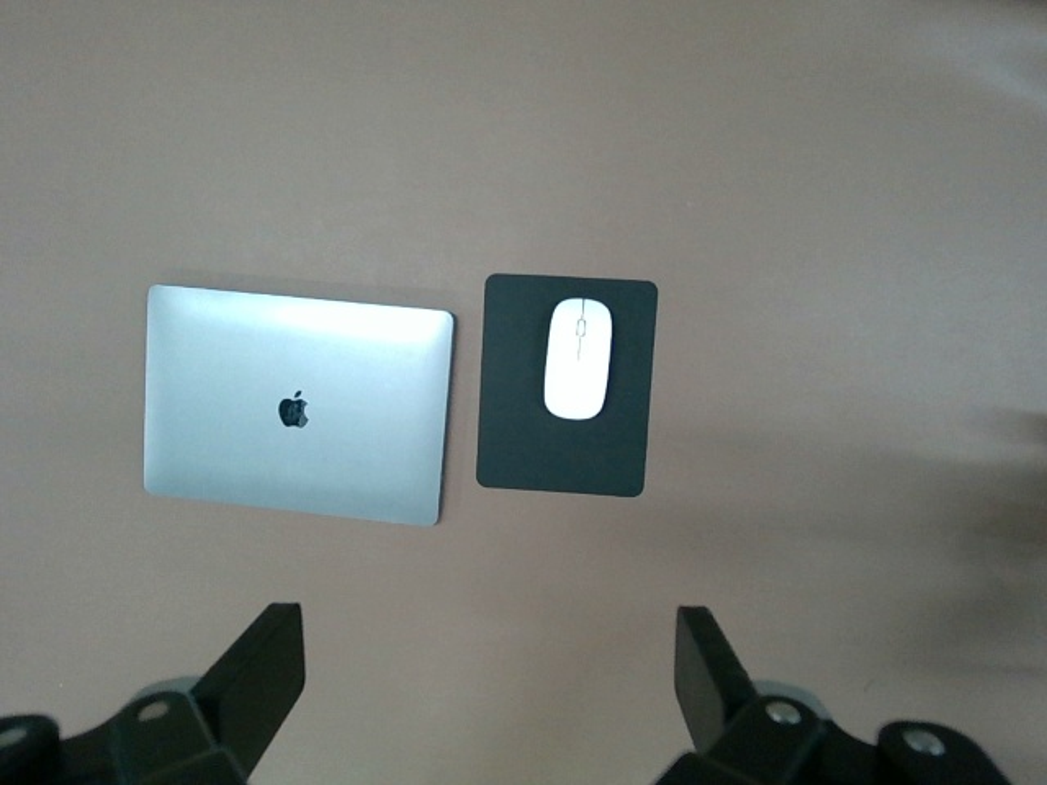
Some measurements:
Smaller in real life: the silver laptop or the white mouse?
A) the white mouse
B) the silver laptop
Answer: A
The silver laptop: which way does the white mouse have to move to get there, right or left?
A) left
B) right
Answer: A
